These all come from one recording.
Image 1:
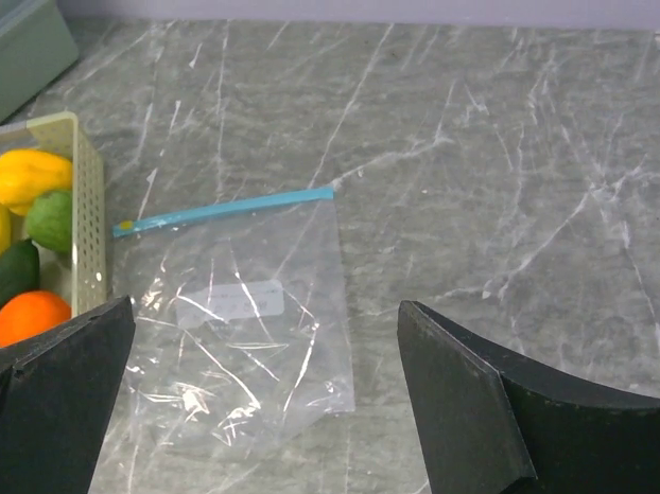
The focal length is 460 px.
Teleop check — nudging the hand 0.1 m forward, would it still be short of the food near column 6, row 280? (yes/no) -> Yes
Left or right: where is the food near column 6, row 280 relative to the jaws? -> Left
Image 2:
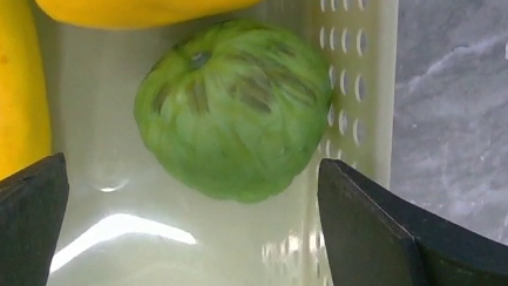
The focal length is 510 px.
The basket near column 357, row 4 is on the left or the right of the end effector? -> Right
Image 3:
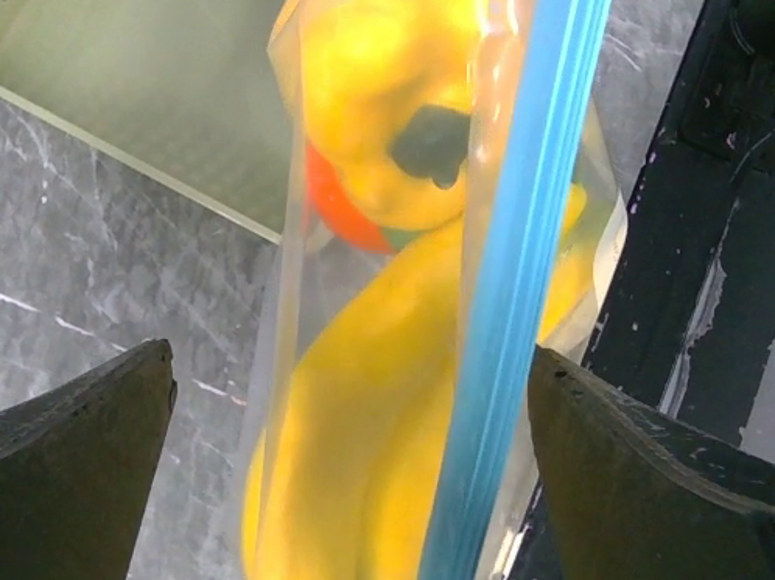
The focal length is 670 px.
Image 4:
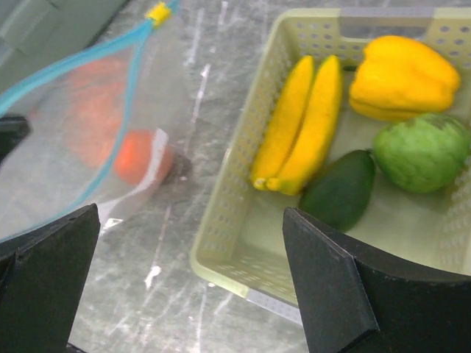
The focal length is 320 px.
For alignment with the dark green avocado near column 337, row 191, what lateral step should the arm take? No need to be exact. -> 0.13 m right
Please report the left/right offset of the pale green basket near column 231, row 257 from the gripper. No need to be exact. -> 0.04 m right
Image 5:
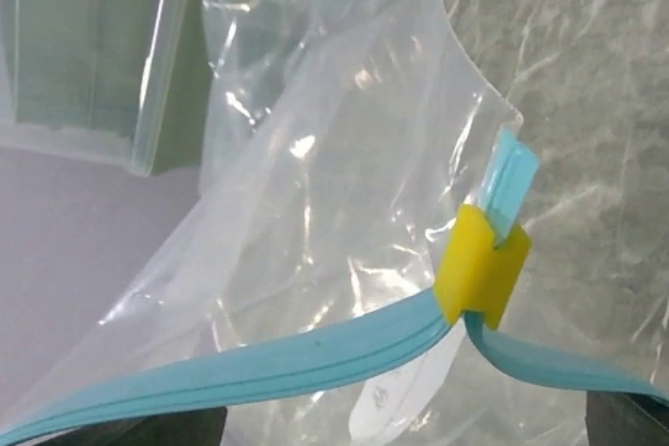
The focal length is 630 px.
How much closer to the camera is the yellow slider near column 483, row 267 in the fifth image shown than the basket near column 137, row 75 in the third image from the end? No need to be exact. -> 0.35 m
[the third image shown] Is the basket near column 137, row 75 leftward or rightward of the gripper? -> Left
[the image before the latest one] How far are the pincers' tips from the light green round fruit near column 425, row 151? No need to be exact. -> 0.22 m
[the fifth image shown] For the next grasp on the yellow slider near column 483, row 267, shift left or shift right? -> Right
